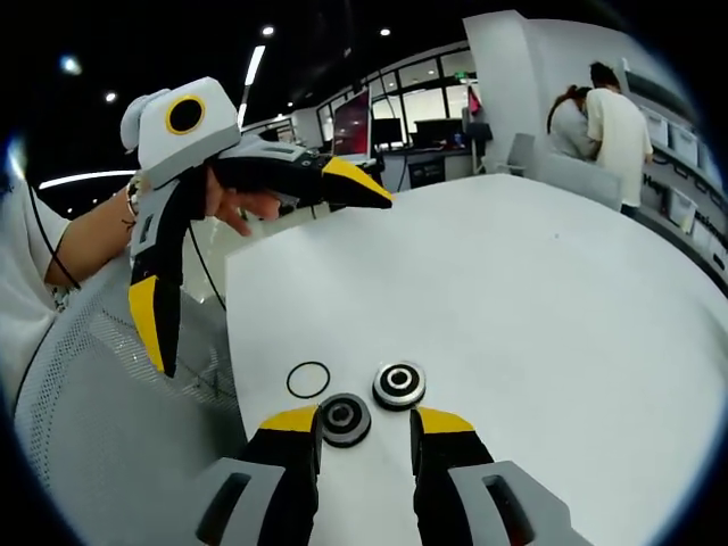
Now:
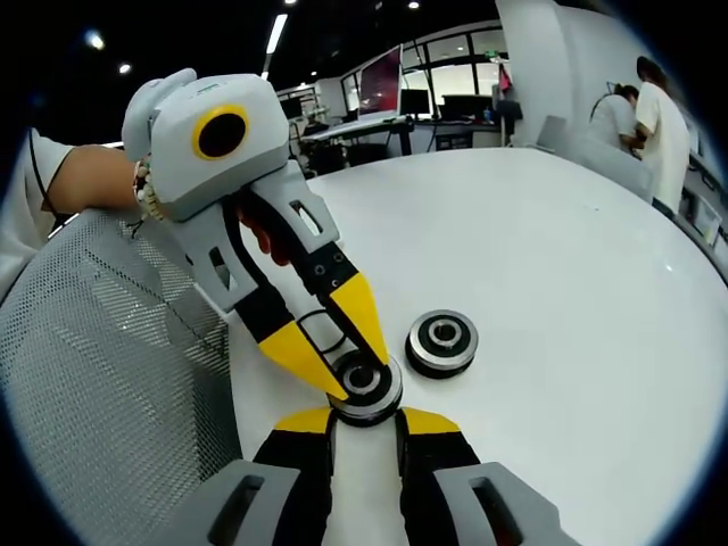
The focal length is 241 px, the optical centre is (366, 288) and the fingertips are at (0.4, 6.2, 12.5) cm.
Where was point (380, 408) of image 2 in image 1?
[354, 436]
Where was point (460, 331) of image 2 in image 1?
[410, 377]
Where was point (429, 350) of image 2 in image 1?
[388, 392]
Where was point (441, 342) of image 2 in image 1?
[397, 386]
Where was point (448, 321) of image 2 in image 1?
[402, 369]
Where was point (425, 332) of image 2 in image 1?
[385, 379]
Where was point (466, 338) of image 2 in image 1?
[416, 381]
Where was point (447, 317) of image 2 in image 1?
[401, 366]
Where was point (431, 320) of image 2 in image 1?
[389, 369]
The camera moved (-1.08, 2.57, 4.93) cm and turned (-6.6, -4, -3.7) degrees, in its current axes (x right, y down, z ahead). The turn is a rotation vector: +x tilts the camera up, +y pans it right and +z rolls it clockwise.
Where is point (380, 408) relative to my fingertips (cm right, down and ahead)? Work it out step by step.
Same point in image 1: (354, 436)
Lens distortion: too large to triangulate
Estimated depth ≈ 11.2 cm
Right of the camera ≈ 0.7 cm
Down from the camera ≈ 6.1 cm
From the fingertips = (right, down, depth) − fingertips = (0.7, 6.1, 11.2) − (0.4, 6.2, 12.5) = (0.3, -0.1, -1.3) cm
Is that point where the fingertips would close? yes
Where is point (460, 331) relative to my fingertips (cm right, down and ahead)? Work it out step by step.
Same point in image 1: (410, 377)
Lens distortion: small
With the camera's turn undone = (410, 377) rotated by (6.6, 4, 3.7) degrees = (421, 351)
Shift in x = 421 − 460 = -39 px
Pixels from centre = 421 − 366 = 55 px
Depth = (focal length × move right − pixels from centre × move ahead) ÷ shift = (241 × (-1.08) − 55 × 4.93) ÷ (-39) = (-260.28 − 271.15) ÷ (-39) = -531.43 ÷ (-39) = 13.6 cm
Right of the camera ≈ 5.6 cm
Down from the camera ≈ 2.6 cm
From the fingertips = (right, down, depth) − fingertips = (5.6, 2.6, 13.6) − (0.4, 6.2, 12.5) = (5.2, -3.6, 1.1) cm
Is that point where the fingertips would close? no
